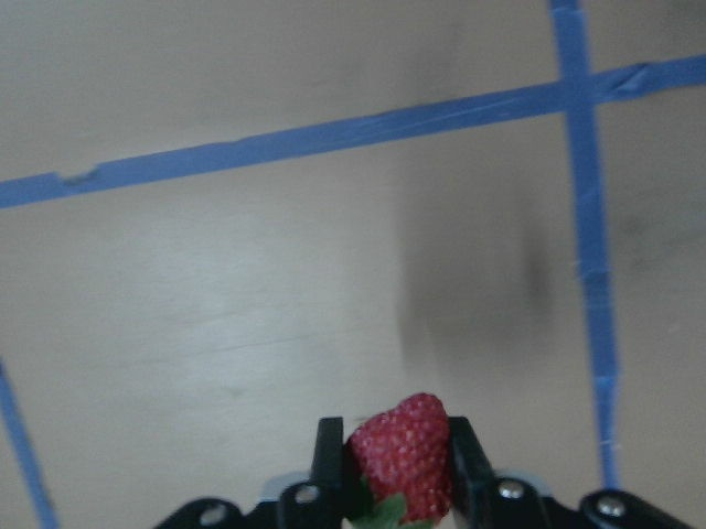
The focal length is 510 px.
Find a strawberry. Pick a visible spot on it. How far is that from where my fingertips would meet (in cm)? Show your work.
Where the fingertips would meet: at (393, 450), depth ~ 16.0 cm
Strawberry: at (398, 449), depth ~ 13.3 cm
Forward = object depth - fingertip depth = 13.3 - 16.0 = -2.7 cm
Right of the fingertips ~ -0.1 cm
Down from the fingertips ~ -1.0 cm
Straight-line distance = sqrt(forward**2 + right**2 + down**2) = sqrt((-2.7)**2 + (-0.1)**2 + (-1.0)**2) = 2.9 cm
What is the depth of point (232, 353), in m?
0.204
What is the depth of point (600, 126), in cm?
17.1
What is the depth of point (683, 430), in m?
0.190
